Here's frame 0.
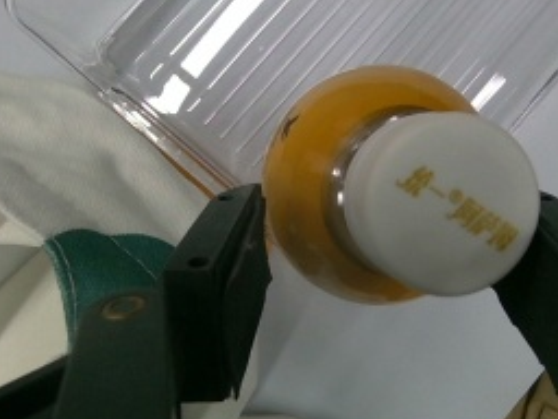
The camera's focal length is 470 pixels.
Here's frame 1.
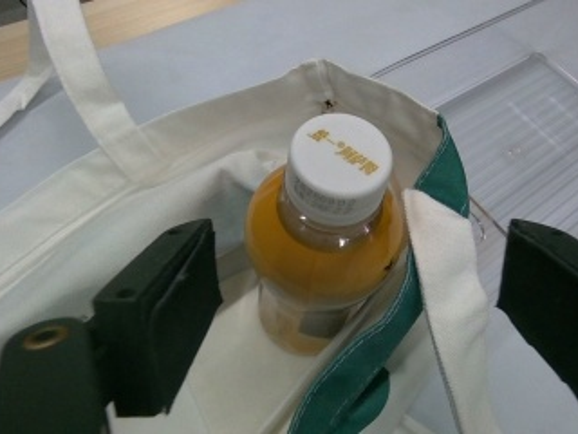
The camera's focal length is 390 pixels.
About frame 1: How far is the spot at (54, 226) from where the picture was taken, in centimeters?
Approx. 23.9 centimetres.
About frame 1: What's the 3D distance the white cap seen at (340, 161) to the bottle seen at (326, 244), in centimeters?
Approx. 2.9 centimetres.
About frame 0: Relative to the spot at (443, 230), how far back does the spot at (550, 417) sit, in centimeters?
Approx. 25.6 centimetres.
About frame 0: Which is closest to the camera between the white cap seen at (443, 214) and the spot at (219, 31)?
The white cap seen at (443, 214).
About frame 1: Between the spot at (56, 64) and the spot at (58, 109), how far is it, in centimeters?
Approx. 11.6 centimetres.
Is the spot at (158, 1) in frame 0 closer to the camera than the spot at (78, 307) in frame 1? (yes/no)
No.
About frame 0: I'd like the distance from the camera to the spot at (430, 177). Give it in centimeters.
Approx. 7.0 centimetres.
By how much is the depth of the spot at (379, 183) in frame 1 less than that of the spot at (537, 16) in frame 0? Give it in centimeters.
12.8 centimetres.
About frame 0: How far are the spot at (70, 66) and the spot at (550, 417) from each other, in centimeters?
Approx. 37.9 centimetres.
